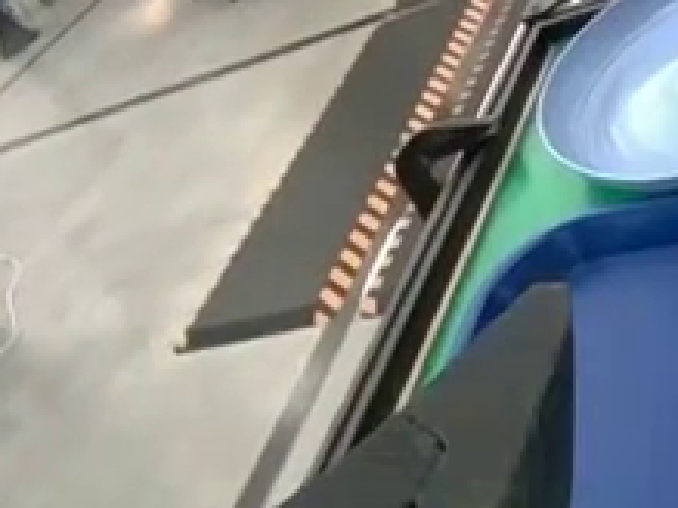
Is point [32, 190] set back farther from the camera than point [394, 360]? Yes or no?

yes

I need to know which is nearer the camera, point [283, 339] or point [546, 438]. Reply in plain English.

point [546, 438]

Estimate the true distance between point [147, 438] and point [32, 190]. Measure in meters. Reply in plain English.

Somewhere around 2.09 m.

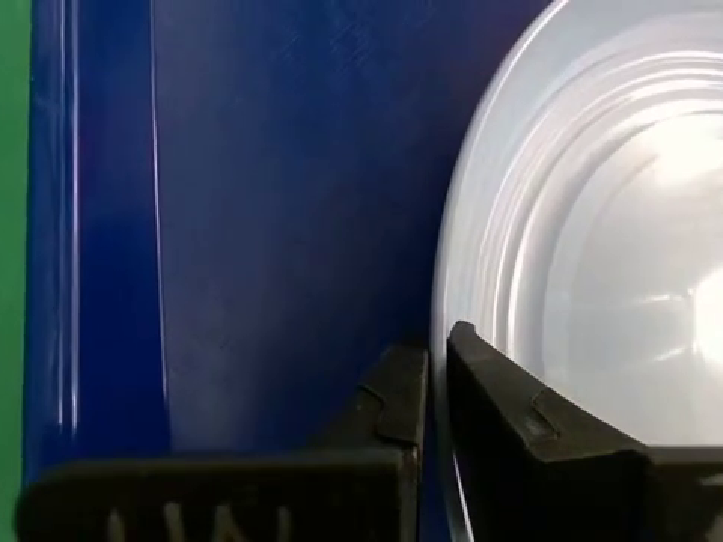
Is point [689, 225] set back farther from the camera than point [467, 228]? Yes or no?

yes

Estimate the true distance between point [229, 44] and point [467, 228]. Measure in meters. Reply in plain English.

Somewhere around 0.09 m.

